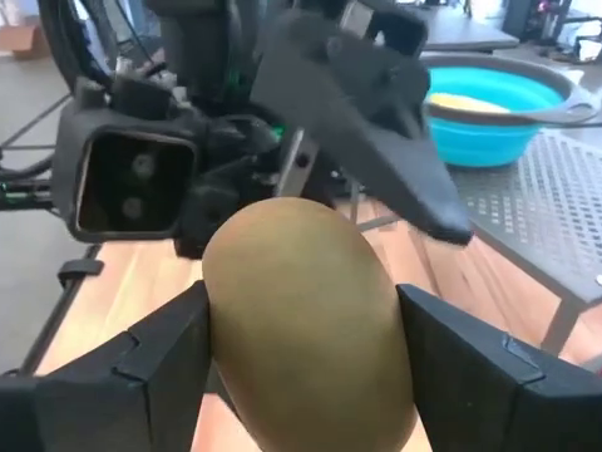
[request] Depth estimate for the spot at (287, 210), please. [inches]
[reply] 3.9 in
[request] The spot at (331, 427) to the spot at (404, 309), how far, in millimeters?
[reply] 32 mm
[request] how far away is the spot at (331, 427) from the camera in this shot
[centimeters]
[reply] 8.5 cm
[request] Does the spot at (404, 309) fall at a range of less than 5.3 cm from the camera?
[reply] no
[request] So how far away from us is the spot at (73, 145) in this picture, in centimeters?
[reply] 13.3 cm
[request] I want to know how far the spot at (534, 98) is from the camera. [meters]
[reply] 0.494 m
